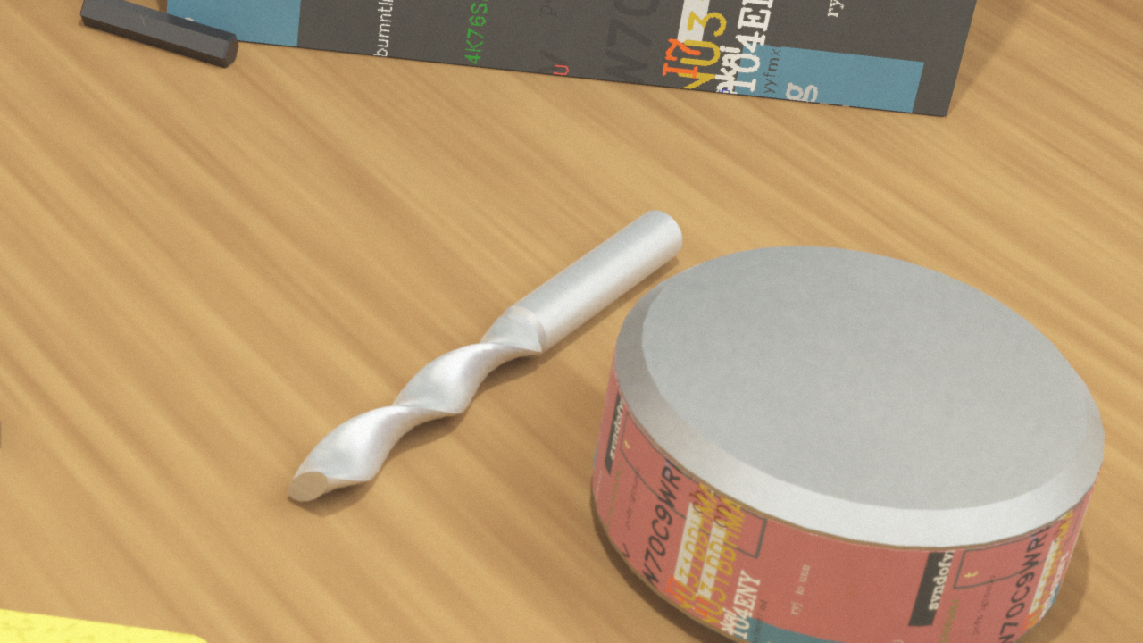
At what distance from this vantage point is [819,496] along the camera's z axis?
36.9 centimetres

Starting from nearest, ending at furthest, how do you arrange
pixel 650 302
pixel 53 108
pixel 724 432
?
pixel 724 432 < pixel 650 302 < pixel 53 108

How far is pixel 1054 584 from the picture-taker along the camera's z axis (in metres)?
0.40

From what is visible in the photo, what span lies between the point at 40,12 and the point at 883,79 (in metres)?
0.20

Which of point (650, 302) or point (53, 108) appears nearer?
point (650, 302)

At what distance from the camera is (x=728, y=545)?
37.7 centimetres

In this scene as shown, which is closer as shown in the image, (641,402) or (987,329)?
(641,402)

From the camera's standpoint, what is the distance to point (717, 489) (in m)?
0.37

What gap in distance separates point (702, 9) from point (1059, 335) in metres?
0.12

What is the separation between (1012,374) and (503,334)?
97mm

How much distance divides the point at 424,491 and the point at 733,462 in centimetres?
6.5

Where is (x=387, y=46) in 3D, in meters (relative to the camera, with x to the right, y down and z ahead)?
(-0.042, -0.063, 0.542)

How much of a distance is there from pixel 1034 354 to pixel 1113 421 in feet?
0.19

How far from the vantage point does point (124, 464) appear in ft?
1.33

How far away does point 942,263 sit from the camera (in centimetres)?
50.2

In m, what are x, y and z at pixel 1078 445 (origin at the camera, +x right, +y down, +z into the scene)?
(0.084, 0.021, 0.390)

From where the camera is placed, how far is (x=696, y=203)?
509mm

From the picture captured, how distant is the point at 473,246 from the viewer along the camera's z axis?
482 millimetres

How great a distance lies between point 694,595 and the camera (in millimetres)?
385

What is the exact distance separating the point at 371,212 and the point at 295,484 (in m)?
0.10

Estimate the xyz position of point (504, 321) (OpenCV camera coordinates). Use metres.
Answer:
(-0.013, 0.000, 0.446)

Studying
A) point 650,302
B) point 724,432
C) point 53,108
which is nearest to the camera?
point 724,432
